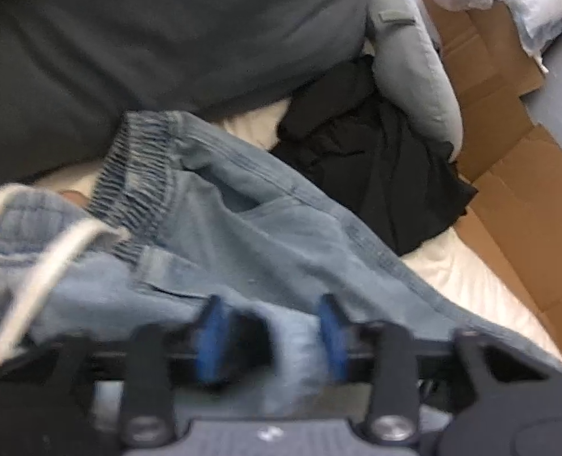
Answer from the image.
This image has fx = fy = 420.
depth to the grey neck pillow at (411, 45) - 48.4 centimeters
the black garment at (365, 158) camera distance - 51.2 centimeters
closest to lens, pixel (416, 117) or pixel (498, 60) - pixel (416, 117)
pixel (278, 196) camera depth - 40.8 centimeters
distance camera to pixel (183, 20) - 33.4 centimeters
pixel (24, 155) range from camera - 30.3 centimeters
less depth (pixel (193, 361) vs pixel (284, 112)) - pixel (193, 361)
